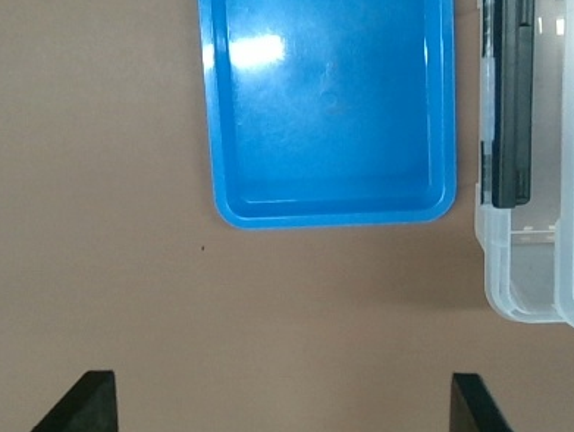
### At what distance from the camera does the spot at (x=31, y=156) appear? (in cm)
67.1 cm

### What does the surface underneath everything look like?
It is a plain, flat brown surface.

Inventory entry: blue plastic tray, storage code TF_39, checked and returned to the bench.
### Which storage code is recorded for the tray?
TF_39

### How far away does the latch at (x=514, y=96) sit from the point where this was shot? (in cm)
44.9 cm

### Depth to the spot at (x=523, y=413), please. (in cm)
68.7 cm

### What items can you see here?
A blue tray, a clear plastic container with a dark clip, and two dark gripper tips at the bottom edge.

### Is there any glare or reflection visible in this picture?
Yes, a bright patch of light reflects off a glossy surface near the top.

